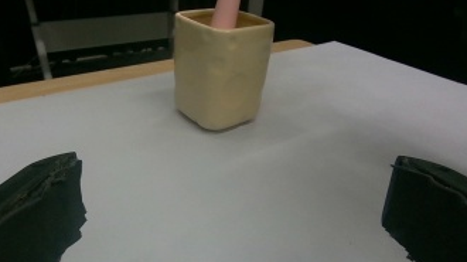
Let's figure out how wide the cup at (221, 55) is. Answer: Roughly 9.8 cm
